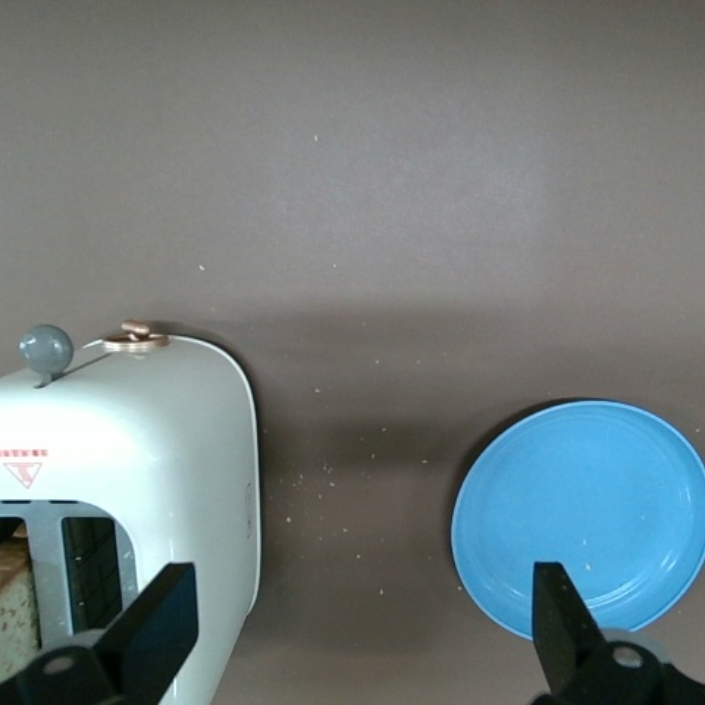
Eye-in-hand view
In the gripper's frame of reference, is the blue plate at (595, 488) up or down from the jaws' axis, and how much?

Shift 6.2 cm down.

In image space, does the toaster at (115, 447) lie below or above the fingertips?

The toaster at (115, 447) appears above the fingertips in the image.

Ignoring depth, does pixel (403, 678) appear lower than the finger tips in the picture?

Yes.

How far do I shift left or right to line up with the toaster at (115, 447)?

Should be 12.2 cm to the left.

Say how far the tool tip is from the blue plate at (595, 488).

Something like 31.9 cm.

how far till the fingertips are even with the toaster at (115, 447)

9.7 cm in the pointing direction.

